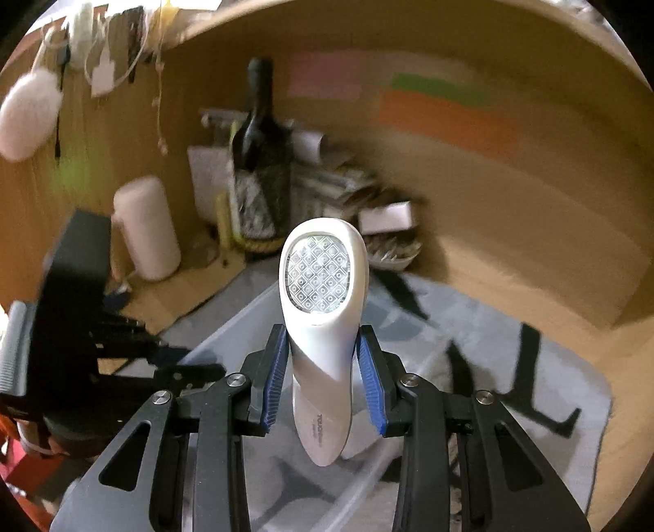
Query: Given the surface at (165, 109) and the surface at (482, 89), return the one closer to the camera.
Options: the surface at (482, 89) | the surface at (165, 109)
Result: the surface at (482, 89)
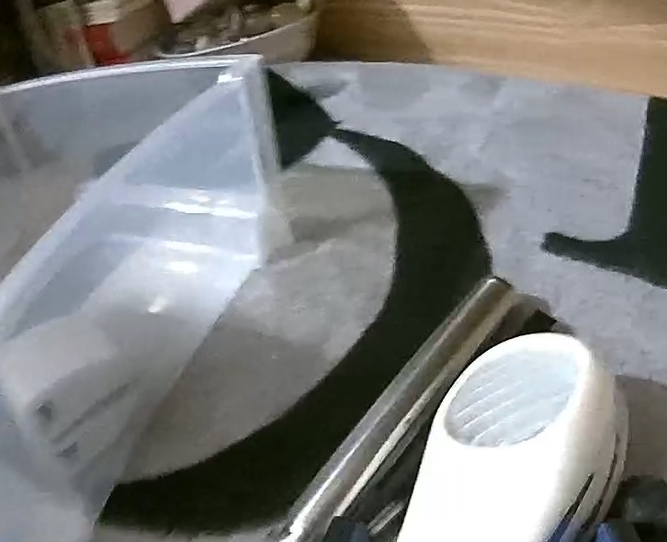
Query: Given the surface at (630, 259) and the surface at (554, 398), return the one closer to the camera.
Options: the surface at (554, 398) | the surface at (630, 259)
Result: the surface at (554, 398)
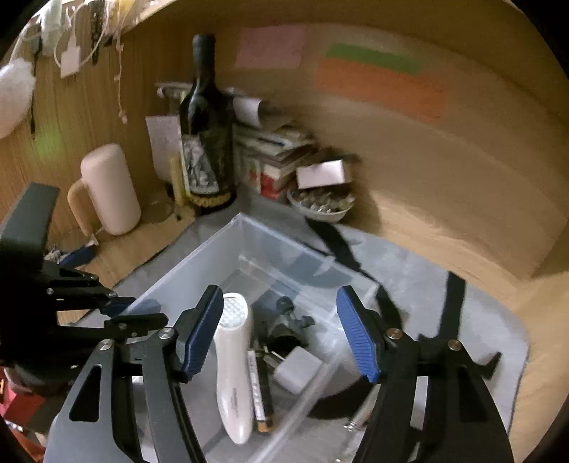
Query: Given the surface at (270, 333) and the surface at (379, 250), return the one closer to the camera.
Options: the surface at (379, 250) | the surface at (270, 333)
Result: the surface at (270, 333)
